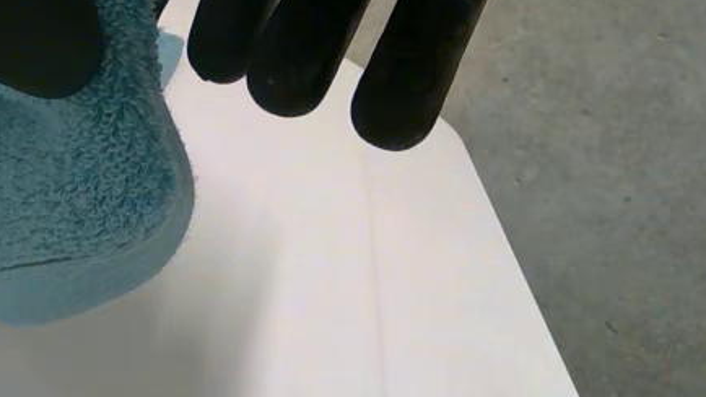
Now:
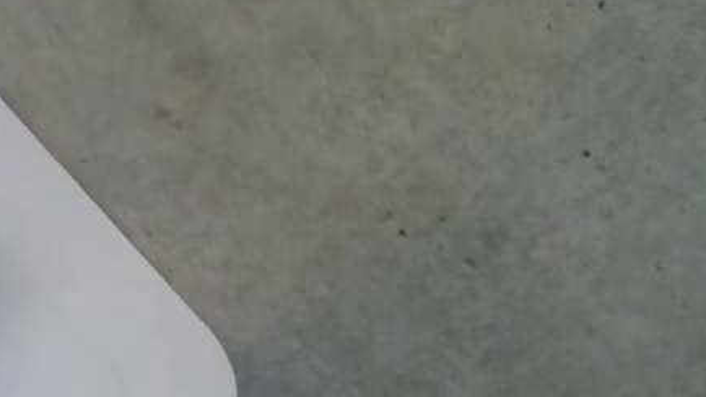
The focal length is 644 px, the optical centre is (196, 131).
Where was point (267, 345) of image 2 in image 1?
[481, 102]
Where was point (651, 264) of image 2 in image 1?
out of view
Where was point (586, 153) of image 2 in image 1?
out of view
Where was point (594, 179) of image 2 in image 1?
out of view
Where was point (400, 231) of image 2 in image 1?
out of view
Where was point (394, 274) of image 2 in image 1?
out of view
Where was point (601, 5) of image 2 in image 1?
out of view
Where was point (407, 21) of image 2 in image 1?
out of view
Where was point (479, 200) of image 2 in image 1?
out of view
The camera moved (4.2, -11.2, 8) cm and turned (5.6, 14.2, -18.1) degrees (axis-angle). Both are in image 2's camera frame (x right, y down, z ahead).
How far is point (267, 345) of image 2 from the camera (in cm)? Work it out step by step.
Same point in image 1: (481, 102)
Lens distortion: small
Without the rotation = (481, 102) rotated by (-5.6, -14.2, 18.1) degrees = (295, 224)
Shift in y = 224 - 345 = -121 px
Pixels from centre = 224 - 131 = 93 px
Depth = (focal length × move down - pixels from centre × move ahead) / shift = (644 × (-11.2) - 93 × 8) / (-121) = (-7212.8 - 744) / (-121) = -7956.8 / (-121) = 65.8 cm
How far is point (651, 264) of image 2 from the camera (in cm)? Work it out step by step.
Same point in image 1: out of view, so can't triangulate
Depth by eye ≈ 60.4 cm
